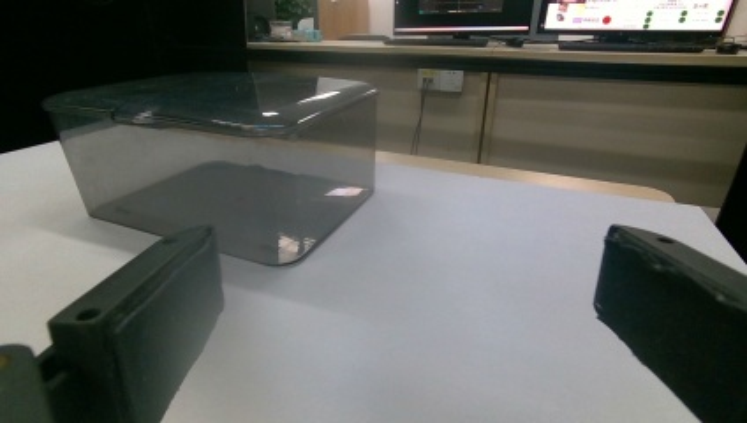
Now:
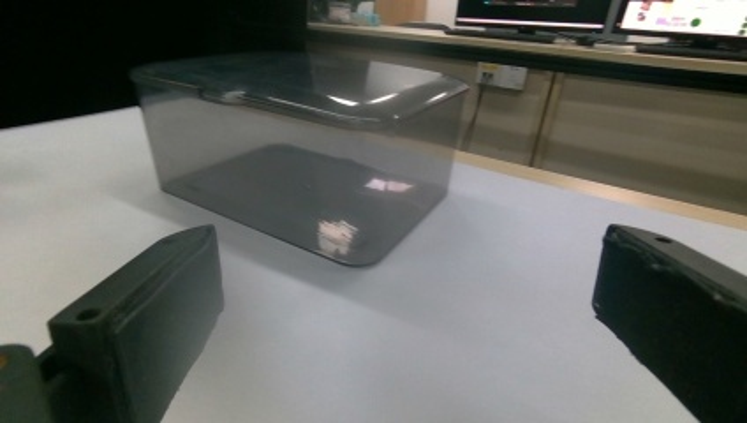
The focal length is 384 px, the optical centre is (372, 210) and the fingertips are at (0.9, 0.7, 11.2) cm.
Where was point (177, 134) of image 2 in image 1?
[100, 160]
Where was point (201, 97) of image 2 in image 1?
[115, 121]
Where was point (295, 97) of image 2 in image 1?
[204, 112]
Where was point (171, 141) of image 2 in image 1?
[96, 168]
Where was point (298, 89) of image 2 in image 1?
[209, 104]
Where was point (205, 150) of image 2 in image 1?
[128, 172]
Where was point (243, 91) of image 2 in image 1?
[151, 111]
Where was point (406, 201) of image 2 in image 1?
[328, 202]
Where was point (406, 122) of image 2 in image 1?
[310, 125]
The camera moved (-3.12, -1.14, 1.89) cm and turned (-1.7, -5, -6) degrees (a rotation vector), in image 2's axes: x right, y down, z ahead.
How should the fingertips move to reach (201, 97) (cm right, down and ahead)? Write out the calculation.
In image 1: (115, 121)
Lens distortion: small
With the camera's turn undone = (115, 121) rotated by (1.7, 5, 6) degrees = (170, 90)
Shift in x = 170 - 201 = -31 px
Pixels from centre = 170 - 372 = -202 px
Depth = (focal length * move right - pixels from centre * move ahead) / shift = (384 * (-3.12) - (-202) * 1.89) / (-31) = (-1198.08 - (-381.78)) / (-31) = -816.3 / (-31) = 26.3 cm
Right of the camera = (x - centre x) * depth / focal length = (201 - 372) * 26.3 / 384 = -11.7 cm
Down from the camera = (y - centre y) * depth / focal length = (97 - 210) * 26.3 / 384 = -7.7 cm
From the fingertips = (right, down, depth) - fingertips = (-11.7, -7.7, 26.3) - (0.9, 0.7, 11.2) = (-12.6, -8.4, 15.1) cm
Between the fingers? no
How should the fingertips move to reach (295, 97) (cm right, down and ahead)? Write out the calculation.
In image 1: (204, 112)
Lens distortion: small
With the camera's turn undone = (204, 112) rotated by (1.7, 5, 6) degrees = (253, 88)
Shift in x = 253 - 295 = -42 px
Pixels from centre = 253 - 372 = -119 px
Depth = (focal length * move right - pixels from centre * move ahead) / shift = (384 * (-3.12) - (-119) * 1.89) / (-42) = (-1198.08 - (-224.91)) / (-42) = -973.17 / (-42) = 23.2 cm
Right of the camera = (x - centre x) * depth / focal length = (295 - 372) * 23.2 / 384 = -4.7 cm
Down from the camera = (y - centre y) * depth / focal length = (97 - 210) * 23.2 / 384 = -6.8 cm
From the fingertips = (right, down, depth) - fingertips = (-4.7, -6.8, 23.2) - (0.9, 0.7, 11.2) = (-5.6, -7.5, 12.0) cm
Between the fingers? no
